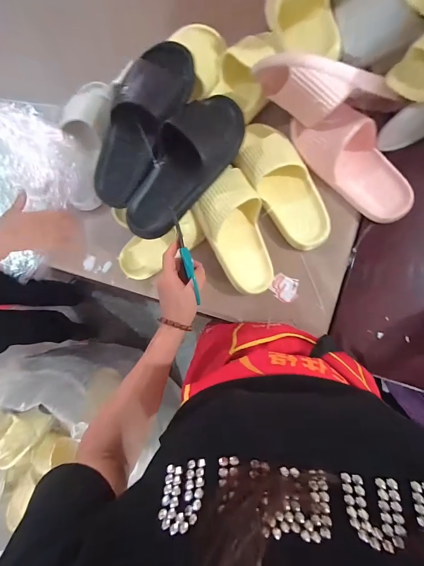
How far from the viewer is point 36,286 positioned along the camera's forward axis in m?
1.133

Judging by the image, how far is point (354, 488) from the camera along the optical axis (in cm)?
16.4

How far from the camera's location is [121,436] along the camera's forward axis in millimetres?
337

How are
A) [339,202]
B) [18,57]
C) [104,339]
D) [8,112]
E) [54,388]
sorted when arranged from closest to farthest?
1. [339,202]
2. [8,112]
3. [54,388]
4. [18,57]
5. [104,339]

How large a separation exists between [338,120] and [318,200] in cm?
12.8

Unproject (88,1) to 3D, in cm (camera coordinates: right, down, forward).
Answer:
(-38.1, -86.6, 85.8)

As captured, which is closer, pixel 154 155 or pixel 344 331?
pixel 154 155

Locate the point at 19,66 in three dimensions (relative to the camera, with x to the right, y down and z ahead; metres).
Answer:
(-0.560, -0.629, 0.810)

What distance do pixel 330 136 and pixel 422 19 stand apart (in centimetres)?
17.2

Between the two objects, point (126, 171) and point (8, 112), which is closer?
point (126, 171)

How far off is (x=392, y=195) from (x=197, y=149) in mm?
339

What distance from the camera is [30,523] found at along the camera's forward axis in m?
0.201

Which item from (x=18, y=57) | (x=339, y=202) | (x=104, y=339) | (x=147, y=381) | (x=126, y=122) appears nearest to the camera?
(x=147, y=381)

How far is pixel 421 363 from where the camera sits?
486mm

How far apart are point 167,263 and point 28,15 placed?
3.122 ft

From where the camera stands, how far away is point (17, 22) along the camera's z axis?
0.779m

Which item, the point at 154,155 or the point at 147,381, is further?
the point at 154,155

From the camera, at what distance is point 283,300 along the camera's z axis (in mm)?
535

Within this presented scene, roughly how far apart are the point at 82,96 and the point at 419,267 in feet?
2.344

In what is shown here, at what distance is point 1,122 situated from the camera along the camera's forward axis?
1.862 ft

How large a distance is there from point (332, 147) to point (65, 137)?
0.504m

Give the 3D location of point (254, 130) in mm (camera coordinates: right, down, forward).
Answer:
(79, -289, 531)

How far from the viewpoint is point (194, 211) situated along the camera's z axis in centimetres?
51.1
